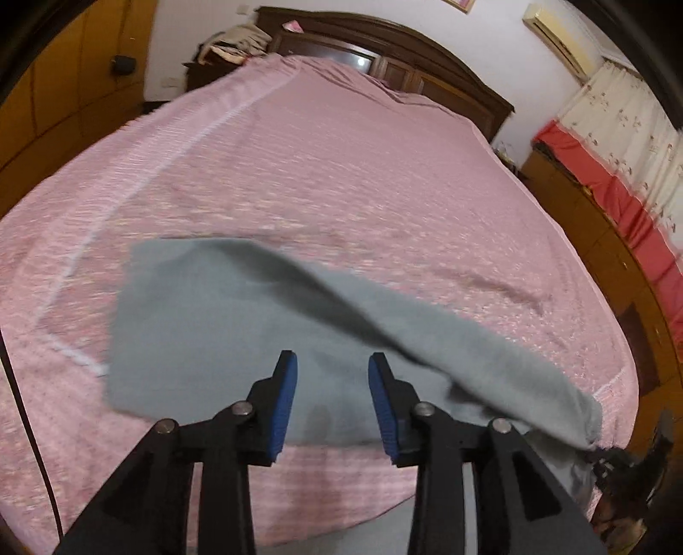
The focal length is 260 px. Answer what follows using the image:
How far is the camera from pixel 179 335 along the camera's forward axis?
0.15 meters

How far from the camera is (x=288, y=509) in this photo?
0.11m

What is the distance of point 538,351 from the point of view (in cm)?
25.1

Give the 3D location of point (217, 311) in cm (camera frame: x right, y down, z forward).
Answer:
(-7.8, 1.5, 17.1)

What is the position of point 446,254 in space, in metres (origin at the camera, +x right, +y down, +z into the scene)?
(0.139, -0.044, 0.289)

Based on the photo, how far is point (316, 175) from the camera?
12.74 inches

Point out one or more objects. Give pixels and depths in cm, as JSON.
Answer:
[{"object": "single pink floral bedspread", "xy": [341, 170], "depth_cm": 35.5}]

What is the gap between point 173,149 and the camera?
0.950 feet

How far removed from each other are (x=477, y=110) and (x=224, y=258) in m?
2.23

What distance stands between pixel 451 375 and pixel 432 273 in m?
0.12

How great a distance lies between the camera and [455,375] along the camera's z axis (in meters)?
0.18

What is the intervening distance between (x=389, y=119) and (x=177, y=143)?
2.471ft

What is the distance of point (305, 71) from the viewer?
1005 millimetres

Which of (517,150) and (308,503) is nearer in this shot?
(308,503)

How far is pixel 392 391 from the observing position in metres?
0.09

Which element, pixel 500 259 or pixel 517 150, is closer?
pixel 500 259

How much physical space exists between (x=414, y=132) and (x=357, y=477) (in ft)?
3.09

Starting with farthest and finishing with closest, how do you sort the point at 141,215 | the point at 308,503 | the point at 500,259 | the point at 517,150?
the point at 517,150 → the point at 500,259 → the point at 141,215 → the point at 308,503
